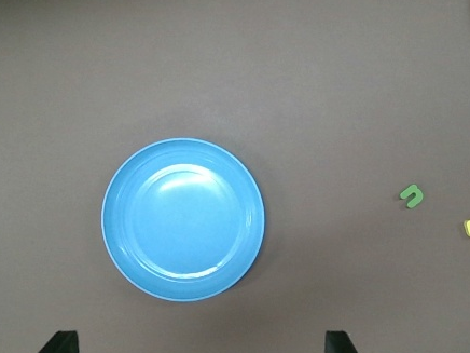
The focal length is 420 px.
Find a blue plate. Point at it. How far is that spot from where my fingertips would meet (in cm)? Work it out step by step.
Where the fingertips would meet: at (203, 339), depth ≈ 16.4 cm
Blue plate: at (181, 206), depth ≈ 52.1 cm
Ahead = object depth - fingertip depth = 52.1 - 16.4 = 35.7 cm
Right of the fingertips ≈ -5.0 cm
Down from the fingertips ≈ -3.1 cm
Straight-line distance = √(ahead² + right² + down²) = √(35.7² + (-5.0)² + (-3.1)²) = 36.2 cm
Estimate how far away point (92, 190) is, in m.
0.532
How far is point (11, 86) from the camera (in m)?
0.533
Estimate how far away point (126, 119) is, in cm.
52.8
